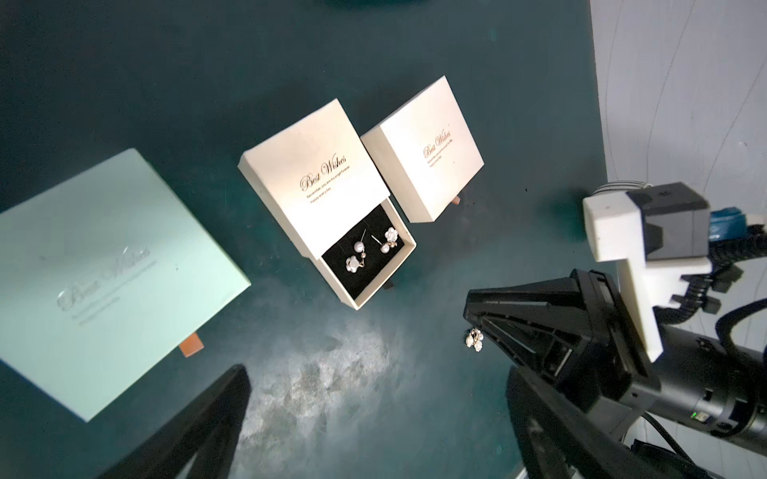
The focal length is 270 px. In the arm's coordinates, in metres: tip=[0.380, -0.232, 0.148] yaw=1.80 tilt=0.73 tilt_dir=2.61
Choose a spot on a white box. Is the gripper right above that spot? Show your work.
White box: at (422, 147)
Going straight down, the gripper lands at: (290, 308)
Error right in the image ≈ 0.101 m
Error up in the image ≈ 0.125 m
Image right, in the arm's axes = (cos(yaw), sin(yaw)) = (cos(1.80), sin(1.80)) = (-0.227, 0.974)
Image up, in the arm's axes = (-sin(yaw), cos(yaw)) = (-0.974, -0.227)
Move = error right × image right + error up × image up = 0.101 × (-0.227, 0.974) + 0.125 × (-0.974, -0.227) = (-0.145, 0.070) m
New position = tip + move = (0.380, -0.232) + (-0.145, 0.070) = (0.235, -0.162) m
Distance to move = √((-0.145)² + 0.070²) = 0.161 m
Lined up (within 0.02 m)? 0.161 ≥ 0.02, so no
